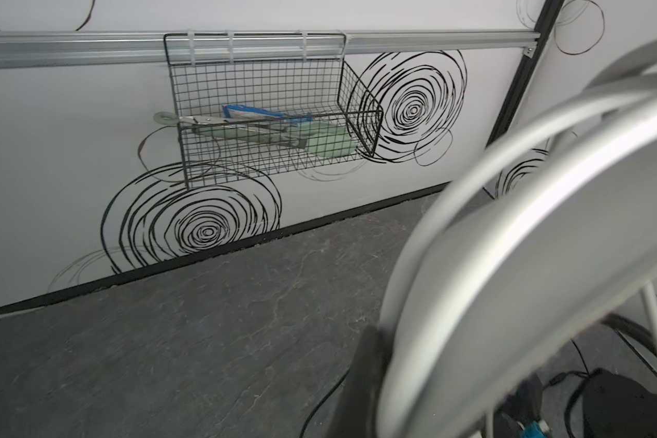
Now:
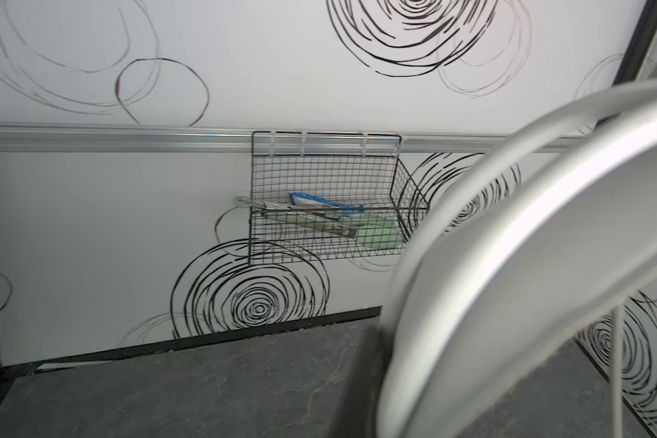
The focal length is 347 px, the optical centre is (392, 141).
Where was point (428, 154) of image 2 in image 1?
[376, 54]
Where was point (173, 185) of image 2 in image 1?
[71, 108]
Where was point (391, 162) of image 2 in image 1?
[337, 65]
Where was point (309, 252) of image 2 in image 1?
[255, 169]
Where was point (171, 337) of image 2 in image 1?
[111, 273]
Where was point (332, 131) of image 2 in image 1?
[265, 32]
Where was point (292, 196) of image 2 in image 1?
[226, 109]
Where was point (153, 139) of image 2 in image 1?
[25, 49]
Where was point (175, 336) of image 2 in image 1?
[116, 271]
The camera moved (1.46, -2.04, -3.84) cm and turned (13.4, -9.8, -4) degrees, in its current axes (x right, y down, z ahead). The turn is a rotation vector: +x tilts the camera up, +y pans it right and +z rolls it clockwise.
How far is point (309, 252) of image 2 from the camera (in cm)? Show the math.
In image 1: (255, 169)
Lens distortion: small, but non-square pixels can throw off triangulation
Depth ≈ 74.6 cm
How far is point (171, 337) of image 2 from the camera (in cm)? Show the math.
In image 1: (111, 273)
Lens distortion: small, but non-square pixels can throw off triangulation
Depth ≈ 70.4 cm
